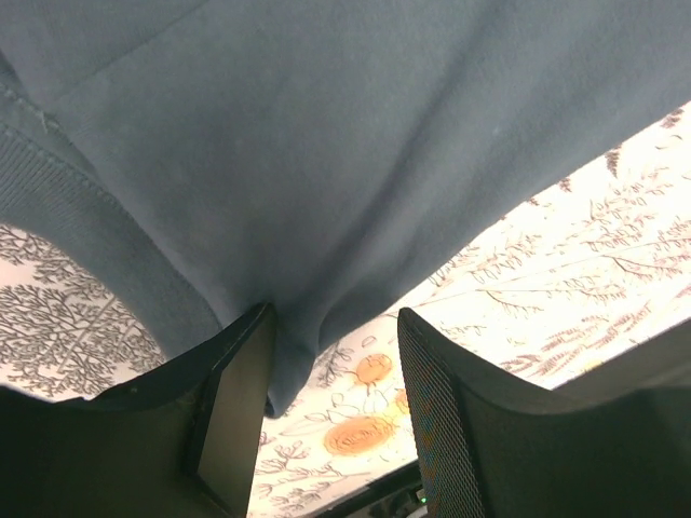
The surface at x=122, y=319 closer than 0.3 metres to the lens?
yes

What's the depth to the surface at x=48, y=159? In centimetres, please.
about 10.2 centimetres

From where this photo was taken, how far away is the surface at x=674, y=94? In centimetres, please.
about 12.8 centimetres

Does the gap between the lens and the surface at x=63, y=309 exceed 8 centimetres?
yes

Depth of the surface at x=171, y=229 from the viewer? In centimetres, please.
about 12.1 centimetres

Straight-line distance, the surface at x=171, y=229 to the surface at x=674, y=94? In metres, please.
about 0.157 metres

